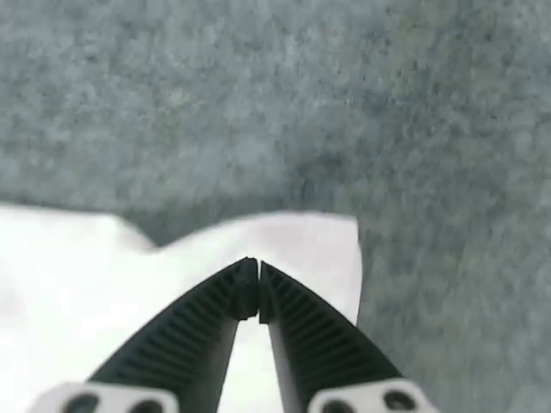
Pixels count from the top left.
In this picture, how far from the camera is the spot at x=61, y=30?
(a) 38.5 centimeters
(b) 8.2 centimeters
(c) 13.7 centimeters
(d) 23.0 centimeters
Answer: c
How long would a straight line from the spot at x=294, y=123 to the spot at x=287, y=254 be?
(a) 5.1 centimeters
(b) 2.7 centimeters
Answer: a
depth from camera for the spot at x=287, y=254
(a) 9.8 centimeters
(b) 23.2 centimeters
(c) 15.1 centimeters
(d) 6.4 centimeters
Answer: c
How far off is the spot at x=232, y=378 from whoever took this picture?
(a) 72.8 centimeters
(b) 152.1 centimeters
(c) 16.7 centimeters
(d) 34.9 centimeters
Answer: c
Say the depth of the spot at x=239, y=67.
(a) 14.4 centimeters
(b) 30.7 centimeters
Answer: a
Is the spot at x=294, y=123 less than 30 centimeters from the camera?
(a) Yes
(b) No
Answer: a
